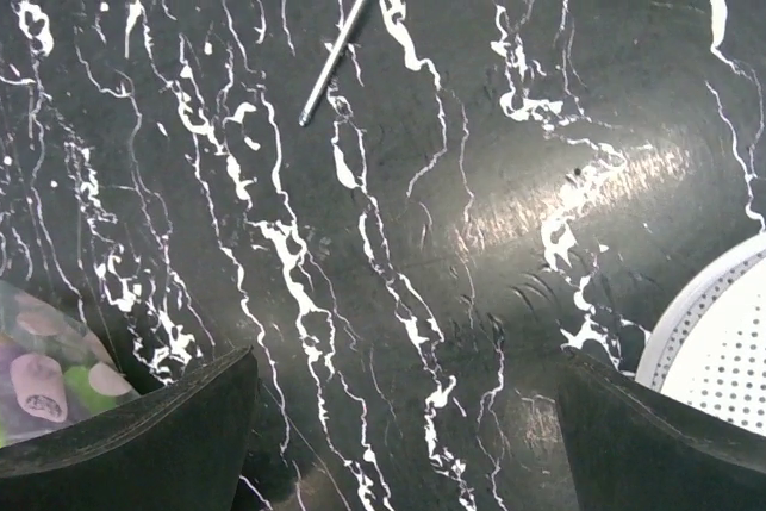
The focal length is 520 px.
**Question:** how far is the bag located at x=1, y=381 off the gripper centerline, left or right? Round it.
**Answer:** Left 23 cm.

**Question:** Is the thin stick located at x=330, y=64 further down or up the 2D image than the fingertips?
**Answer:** Up.

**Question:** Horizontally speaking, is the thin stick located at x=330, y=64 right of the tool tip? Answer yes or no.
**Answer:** No.

